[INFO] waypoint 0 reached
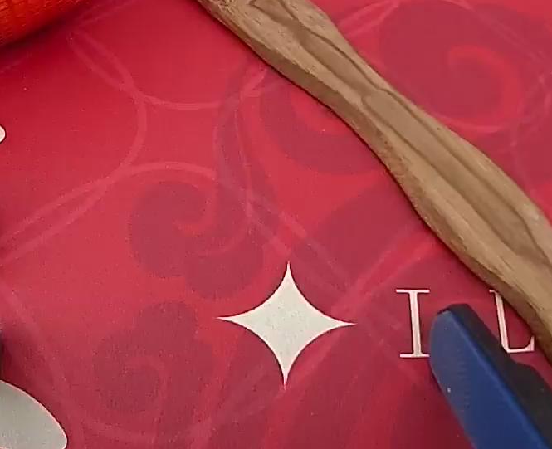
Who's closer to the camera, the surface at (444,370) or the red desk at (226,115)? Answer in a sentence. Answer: Measured from the camera, the closer of the surface at (444,370) and the red desk at (226,115) is the surface at (444,370).
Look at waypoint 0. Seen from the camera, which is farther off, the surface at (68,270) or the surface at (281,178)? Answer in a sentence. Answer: In terms of distance to the camera, between the surface at (68,270) and the surface at (281,178) the larger belongs to the surface at (281,178).
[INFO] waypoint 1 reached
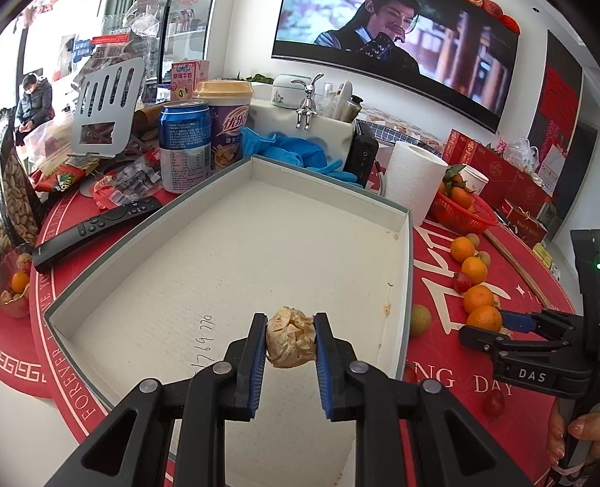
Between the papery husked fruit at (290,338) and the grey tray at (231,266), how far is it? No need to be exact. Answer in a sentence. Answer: The distance of the grey tray at (231,266) from the papery husked fruit at (290,338) is about 113 mm.
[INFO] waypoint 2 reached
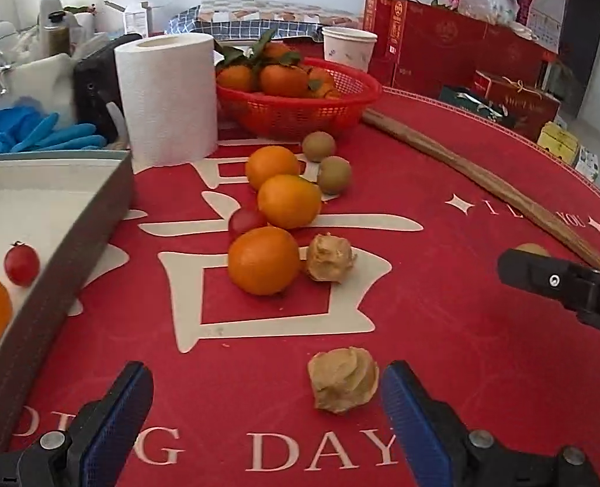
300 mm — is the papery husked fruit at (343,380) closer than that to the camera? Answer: Yes.
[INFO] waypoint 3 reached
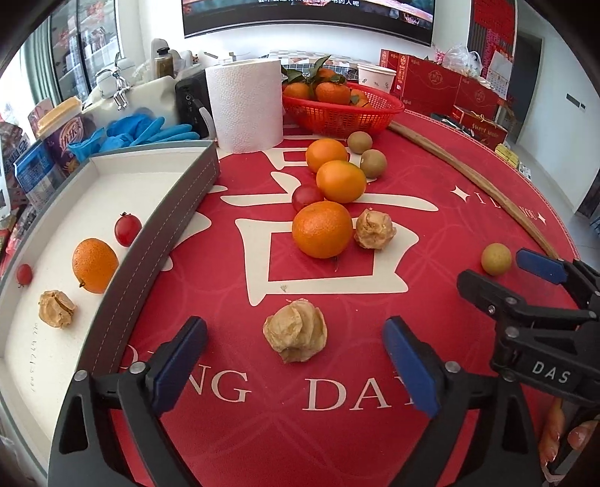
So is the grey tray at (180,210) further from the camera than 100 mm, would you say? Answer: Yes.
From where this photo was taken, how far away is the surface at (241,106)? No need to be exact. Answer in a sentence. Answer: The distance between the lens and the surface at (241,106) is 182 mm.
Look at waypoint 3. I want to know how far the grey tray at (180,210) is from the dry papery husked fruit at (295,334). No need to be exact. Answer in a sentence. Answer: The real-world distance between the grey tray at (180,210) and the dry papery husked fruit at (295,334) is approximately 115 mm.
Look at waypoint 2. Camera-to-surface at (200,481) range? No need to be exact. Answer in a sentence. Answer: The estimated depth of the surface at (200,481) from the camera is 110 mm.
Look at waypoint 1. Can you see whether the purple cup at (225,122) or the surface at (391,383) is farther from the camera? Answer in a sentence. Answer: Checking the purple cup at (225,122) against the surface at (391,383), the farther from the camera turns out to be the purple cup at (225,122).
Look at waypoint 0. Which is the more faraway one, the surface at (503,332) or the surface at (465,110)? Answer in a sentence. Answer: Measured from the camera, the farther of the surface at (503,332) and the surface at (465,110) is the surface at (465,110).
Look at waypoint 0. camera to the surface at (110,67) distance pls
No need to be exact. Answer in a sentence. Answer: The depth of the surface at (110,67) is 153 mm.
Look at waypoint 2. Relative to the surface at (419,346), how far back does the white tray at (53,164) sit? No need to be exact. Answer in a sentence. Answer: Relative to the camera, the white tray at (53,164) is deeper than the surface at (419,346) by 54 mm.
